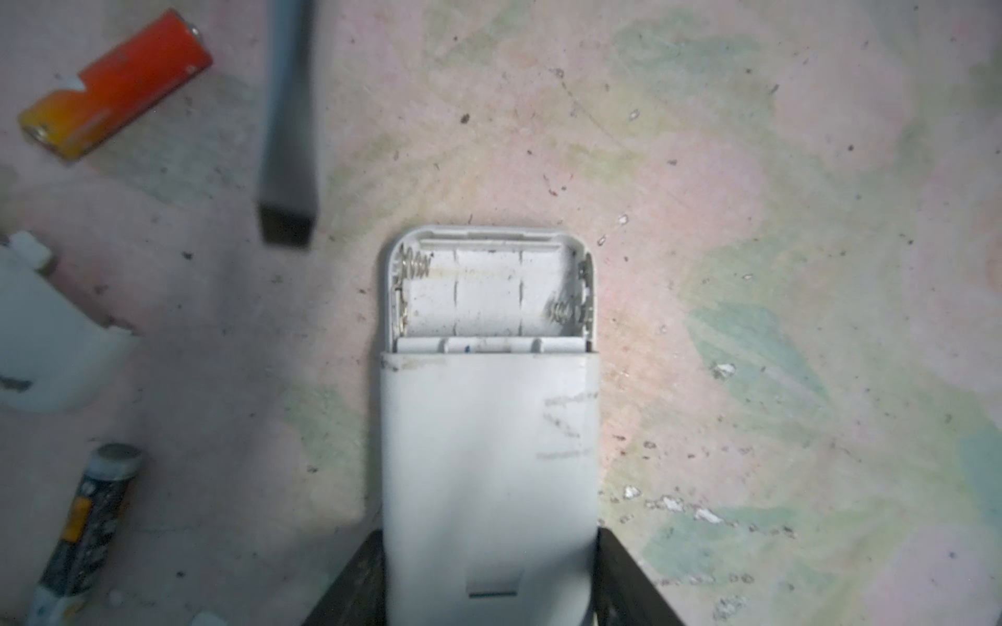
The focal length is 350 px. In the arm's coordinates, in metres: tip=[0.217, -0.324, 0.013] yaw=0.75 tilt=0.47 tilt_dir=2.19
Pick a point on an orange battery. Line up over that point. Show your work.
Orange battery: at (74, 118)
Going straight down, the gripper lands at: (484, 545)
Gap right in the picture: about -0.097 m
Gap up in the picture: about 0.101 m
Picture right, in the arm's axes = (cos(yaw), sin(yaw)) = (cos(0.75), sin(0.75)) = (0.732, 0.682)
Picture up, in the arm's axes = (-sin(yaw), cos(yaw)) = (-0.682, 0.732)
Move = gap right * picture right + gap up * picture up = -0.097 * (0.732, 0.682) + 0.101 * (-0.682, 0.732) = (-0.140, 0.008) m
Target = tip + move = (0.217, -0.324) + (-0.140, 0.008) = (0.077, -0.316) m
Length of the move = sqrt((-0.140)^2 + 0.008^2) = 0.140 m
Lined up to begin with (within 0.02 m)? 0.140 >= 0.02, so no
